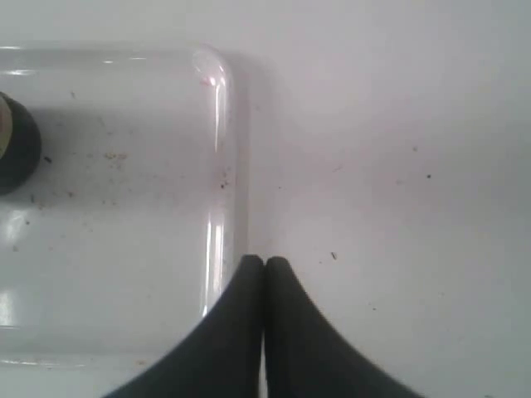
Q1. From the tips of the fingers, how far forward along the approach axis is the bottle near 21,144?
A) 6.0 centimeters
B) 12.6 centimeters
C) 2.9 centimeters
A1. B

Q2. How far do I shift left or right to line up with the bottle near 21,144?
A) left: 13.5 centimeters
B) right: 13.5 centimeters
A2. A

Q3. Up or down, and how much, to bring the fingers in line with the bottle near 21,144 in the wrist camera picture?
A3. up: 1.0 centimeters

